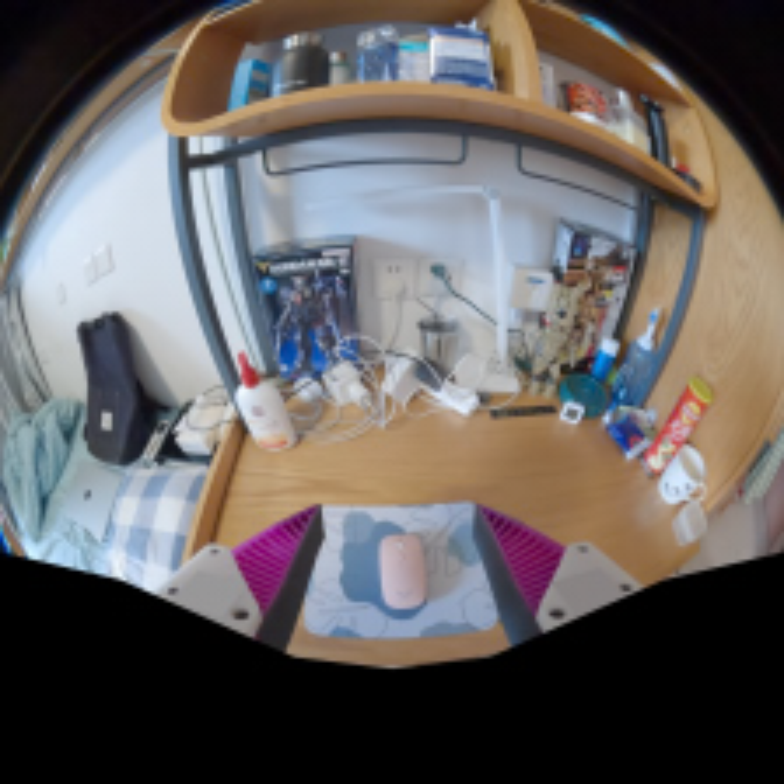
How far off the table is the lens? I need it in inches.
17.6
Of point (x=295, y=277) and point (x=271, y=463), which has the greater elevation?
point (x=295, y=277)
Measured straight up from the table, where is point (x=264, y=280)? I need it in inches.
10.4
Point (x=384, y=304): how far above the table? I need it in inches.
6.0
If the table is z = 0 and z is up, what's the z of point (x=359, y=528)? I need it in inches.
0.0
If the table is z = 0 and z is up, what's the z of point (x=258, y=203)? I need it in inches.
16.2
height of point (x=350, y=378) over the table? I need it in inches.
2.4
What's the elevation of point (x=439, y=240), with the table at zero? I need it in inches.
11.6
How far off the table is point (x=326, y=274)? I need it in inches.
10.2
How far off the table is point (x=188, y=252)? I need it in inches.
15.0
